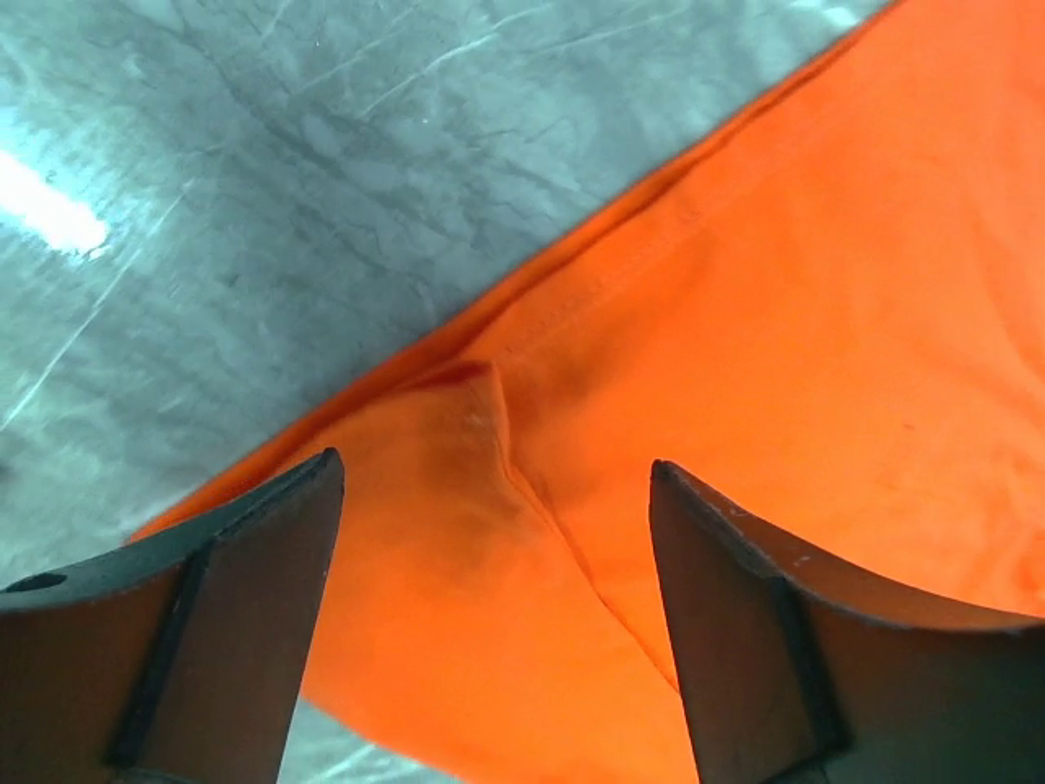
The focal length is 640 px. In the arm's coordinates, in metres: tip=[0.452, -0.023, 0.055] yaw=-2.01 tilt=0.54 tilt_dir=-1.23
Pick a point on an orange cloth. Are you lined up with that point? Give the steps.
Orange cloth: at (804, 314)
Going straight down, the gripper lands at: (462, 421)
Offset right in the image ≈ 0.123 m
Offset up in the image ≈ 0.008 m
Image right, in the arm's axes = (cos(yaw), sin(yaw)) = (cos(-2.01), sin(-2.01)) = (-0.425, -0.905)
Image up, in the arm's axes = (-sin(yaw), cos(yaw)) = (0.905, -0.425)
Move = offset right · image right + offset up · image up = 0.123 · (-0.425, -0.905) + 0.008 · (0.905, -0.425) = (-0.045, -0.115) m
Target = tip + move = (0.452, -0.023) + (-0.045, -0.115) = (0.407, -0.138) m
Length of the move = √((-0.045)² + (-0.115)²) = 0.123 m
Lined up (within 0.02 m)? 0.123 ≥ 0.02, so no
